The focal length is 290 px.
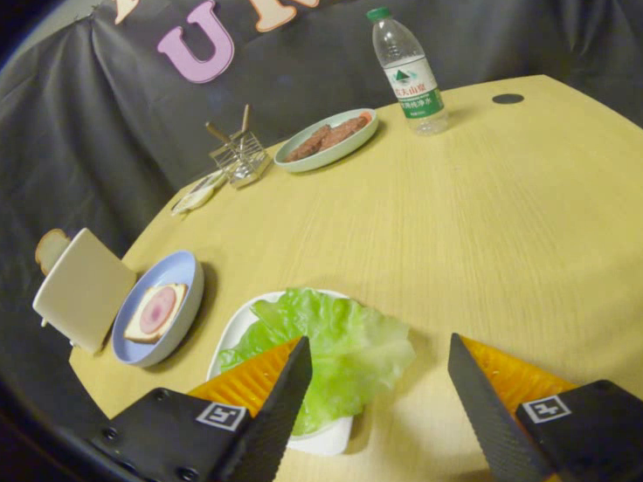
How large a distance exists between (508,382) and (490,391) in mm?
11

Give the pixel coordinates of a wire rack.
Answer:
(240, 156)

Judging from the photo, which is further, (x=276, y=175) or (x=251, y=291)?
(x=276, y=175)

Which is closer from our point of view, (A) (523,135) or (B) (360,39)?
(A) (523,135)

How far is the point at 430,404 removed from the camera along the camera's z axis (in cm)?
13.6

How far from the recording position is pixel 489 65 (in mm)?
457

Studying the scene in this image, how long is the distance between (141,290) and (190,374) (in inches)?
9.22

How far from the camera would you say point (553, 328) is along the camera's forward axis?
12.3cm

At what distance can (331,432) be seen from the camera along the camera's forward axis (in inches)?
5.66

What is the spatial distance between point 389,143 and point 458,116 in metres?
0.130

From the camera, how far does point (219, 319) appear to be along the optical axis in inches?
11.99

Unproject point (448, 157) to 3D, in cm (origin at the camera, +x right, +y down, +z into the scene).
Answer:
(15.2, -11.8, 31.1)

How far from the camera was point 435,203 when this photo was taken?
0.867 feet

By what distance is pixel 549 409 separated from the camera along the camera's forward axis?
0.050m

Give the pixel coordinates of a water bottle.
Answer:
(410, 72)

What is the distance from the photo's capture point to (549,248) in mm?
161

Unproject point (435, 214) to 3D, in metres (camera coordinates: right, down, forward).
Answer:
(0.106, -0.029, 0.252)

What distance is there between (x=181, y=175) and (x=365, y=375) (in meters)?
1.169

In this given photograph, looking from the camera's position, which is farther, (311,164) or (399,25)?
(311,164)
